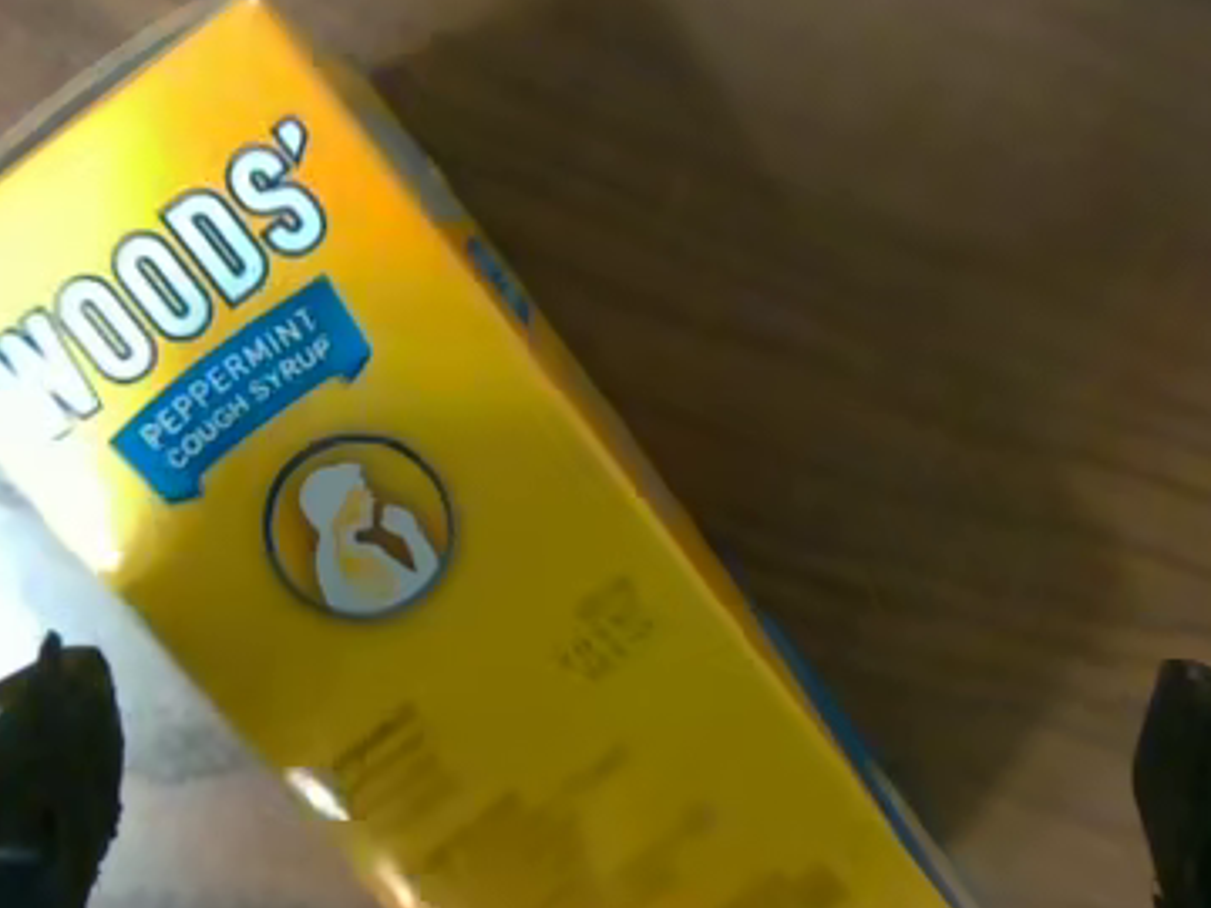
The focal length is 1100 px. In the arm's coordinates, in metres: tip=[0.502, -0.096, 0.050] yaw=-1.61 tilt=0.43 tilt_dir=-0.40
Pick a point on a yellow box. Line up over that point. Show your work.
Yellow box: pixel (401, 553)
Where the gripper would land: (623, 744)
Gap right in the picture ≈ -0.019 m
Gap up in the picture ≈ 0.017 m
Picture right, in the arm's axes = (cos(yaw), sin(yaw)) = (cos(-1.61), sin(-1.61)) = (-0.039, -0.999)
Picture up, in the arm's axes = (-sin(yaw), cos(yaw)) = (0.999, -0.039)
Move = gap right × picture right + gap up × picture up = -0.019 × (-0.039, -0.999) + 0.017 × (0.999, -0.039) = (0.018, 0.018) m
Goal = tip + move = (0.502, -0.096) + (0.018, 0.018) = (0.520, -0.078) m
Distance to move = √(0.018² + 0.018²) = 0.025 m
Lined up already (within 0.02 m)? 0.025 ≥ 0.02, so no
